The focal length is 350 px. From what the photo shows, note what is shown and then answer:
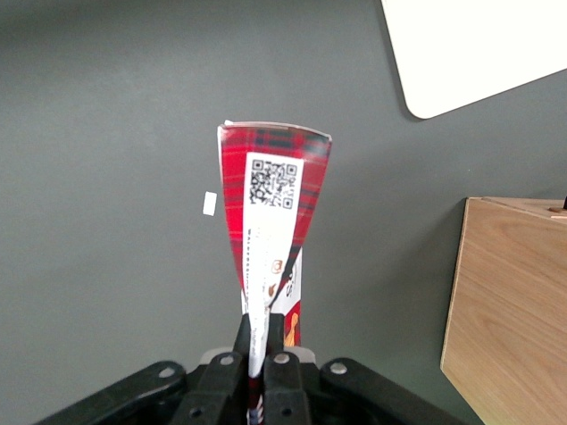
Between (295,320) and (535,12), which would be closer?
(295,320)

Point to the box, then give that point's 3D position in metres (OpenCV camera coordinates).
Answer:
(270, 229), at (-0.004, 0.006, 0.114)

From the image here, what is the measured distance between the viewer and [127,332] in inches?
24.08

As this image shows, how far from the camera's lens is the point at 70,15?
1.612ft

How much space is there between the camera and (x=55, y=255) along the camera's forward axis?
0.567m

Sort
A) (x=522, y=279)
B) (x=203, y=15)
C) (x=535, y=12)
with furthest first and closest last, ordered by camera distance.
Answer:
(x=535, y=12), (x=203, y=15), (x=522, y=279)

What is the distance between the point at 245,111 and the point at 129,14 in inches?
8.19

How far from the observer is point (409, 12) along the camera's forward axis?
0.528 metres

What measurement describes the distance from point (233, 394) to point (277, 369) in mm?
19

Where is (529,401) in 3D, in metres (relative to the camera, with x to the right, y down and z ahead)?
(0.330, 0.254, 0.459)

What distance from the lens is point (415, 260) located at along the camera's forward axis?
2.080ft

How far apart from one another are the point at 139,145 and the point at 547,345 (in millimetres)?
629

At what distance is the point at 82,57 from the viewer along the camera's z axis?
505 millimetres

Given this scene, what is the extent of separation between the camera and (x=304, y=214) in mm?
117

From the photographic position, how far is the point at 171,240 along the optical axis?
0.581 m

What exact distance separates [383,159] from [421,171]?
74 millimetres

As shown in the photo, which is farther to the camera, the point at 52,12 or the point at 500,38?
the point at 500,38

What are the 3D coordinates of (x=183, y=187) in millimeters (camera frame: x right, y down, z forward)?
(-162, -41, 562)
